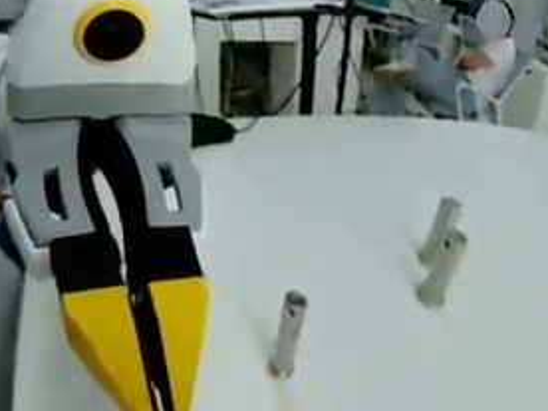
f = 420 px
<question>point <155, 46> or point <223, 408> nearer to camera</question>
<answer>point <155, 46></answer>
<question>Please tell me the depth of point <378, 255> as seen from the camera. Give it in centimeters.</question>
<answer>37.3</answer>
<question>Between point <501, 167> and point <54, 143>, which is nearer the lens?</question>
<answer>point <54, 143></answer>
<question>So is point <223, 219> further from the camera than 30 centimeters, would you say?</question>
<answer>Yes</answer>
